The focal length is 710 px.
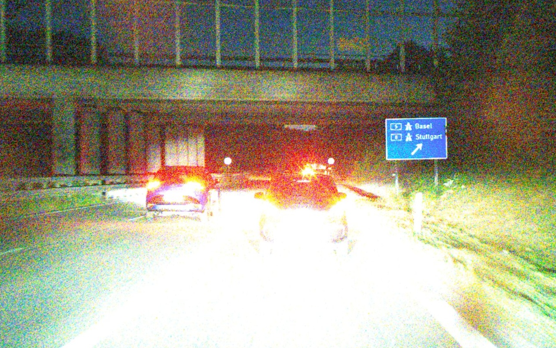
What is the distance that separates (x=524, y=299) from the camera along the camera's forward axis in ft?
24.1

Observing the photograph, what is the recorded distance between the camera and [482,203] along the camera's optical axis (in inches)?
933

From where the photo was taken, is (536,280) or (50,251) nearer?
(536,280)

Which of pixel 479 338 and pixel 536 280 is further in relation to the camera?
pixel 536 280

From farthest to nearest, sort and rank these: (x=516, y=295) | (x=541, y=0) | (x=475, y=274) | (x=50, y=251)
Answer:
1. (x=541, y=0)
2. (x=50, y=251)
3. (x=475, y=274)
4. (x=516, y=295)

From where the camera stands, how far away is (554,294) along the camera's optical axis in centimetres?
808

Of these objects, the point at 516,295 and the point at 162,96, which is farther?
the point at 162,96

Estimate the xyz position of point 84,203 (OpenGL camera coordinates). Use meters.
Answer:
(-8.09, -1.18, -29.79)

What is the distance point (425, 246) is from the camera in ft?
40.6

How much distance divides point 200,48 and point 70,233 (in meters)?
19.7

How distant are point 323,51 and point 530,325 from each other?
3102 cm

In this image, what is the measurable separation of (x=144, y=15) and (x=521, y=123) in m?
18.9

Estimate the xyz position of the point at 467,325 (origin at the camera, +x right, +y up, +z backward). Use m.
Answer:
(1.90, -1.44, -7.07)

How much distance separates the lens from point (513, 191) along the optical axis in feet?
76.9

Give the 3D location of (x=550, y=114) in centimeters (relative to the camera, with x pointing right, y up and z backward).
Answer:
(793, 165, -2049)

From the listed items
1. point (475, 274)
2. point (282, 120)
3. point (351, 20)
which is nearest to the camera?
point (475, 274)

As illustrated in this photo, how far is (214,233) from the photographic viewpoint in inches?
678

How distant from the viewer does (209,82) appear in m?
34.6

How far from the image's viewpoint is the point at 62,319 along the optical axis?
7163mm

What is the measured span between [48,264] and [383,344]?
6.77 m

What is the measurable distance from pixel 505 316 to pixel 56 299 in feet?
16.6

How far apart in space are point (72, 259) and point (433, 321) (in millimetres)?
6986

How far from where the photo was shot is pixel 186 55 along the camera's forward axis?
36744mm
